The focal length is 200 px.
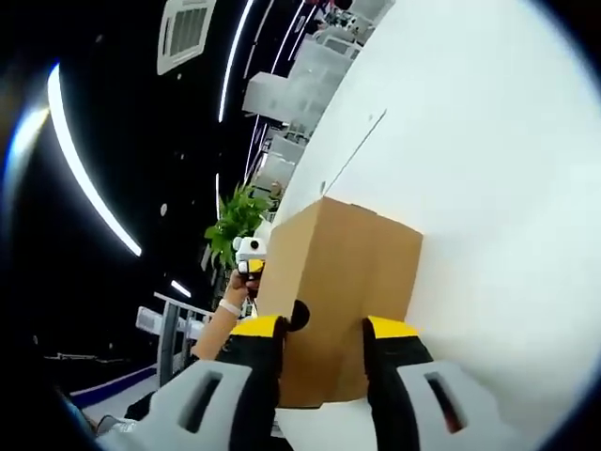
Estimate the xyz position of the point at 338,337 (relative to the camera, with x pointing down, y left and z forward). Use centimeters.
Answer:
(6.6, -1.4, 10.7)

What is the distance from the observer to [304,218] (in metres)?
0.136

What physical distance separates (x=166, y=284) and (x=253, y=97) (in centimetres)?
504.2

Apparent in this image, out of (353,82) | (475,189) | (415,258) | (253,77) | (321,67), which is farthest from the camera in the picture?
(253,77)

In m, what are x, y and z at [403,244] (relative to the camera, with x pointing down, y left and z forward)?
(0.011, -0.062, 0.130)

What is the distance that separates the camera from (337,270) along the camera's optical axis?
112mm

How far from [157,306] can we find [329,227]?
3.995m

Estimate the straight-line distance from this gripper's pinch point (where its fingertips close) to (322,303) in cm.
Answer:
2.6

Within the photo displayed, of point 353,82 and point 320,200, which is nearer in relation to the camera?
point 320,200

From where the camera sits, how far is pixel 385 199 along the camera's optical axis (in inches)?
8.65

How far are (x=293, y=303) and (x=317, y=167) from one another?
21.91 inches

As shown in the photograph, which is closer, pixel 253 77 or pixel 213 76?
pixel 213 76

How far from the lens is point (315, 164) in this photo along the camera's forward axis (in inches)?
25.23

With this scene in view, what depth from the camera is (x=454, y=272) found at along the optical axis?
11.1cm

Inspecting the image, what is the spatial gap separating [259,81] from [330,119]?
505.5 centimetres

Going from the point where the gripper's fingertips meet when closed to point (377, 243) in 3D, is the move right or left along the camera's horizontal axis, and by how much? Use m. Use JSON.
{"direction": "right", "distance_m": 0.029}

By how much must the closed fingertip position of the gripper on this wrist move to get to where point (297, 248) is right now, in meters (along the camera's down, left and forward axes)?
(-0.043, 0.023, 0.003)

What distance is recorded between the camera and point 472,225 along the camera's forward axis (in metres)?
0.104

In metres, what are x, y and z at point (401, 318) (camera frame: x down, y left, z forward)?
(0.068, -0.066, 0.129)

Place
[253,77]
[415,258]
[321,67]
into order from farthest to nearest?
[253,77]
[321,67]
[415,258]

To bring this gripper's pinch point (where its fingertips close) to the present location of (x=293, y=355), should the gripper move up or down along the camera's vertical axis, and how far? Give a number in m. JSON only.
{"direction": "down", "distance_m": 0.019}

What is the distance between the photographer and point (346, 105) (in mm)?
488

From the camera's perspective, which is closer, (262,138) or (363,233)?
(363,233)

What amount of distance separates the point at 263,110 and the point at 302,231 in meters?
5.649

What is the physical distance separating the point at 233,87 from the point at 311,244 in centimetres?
530.5

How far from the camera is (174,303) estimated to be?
1802mm

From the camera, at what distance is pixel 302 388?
0.322ft
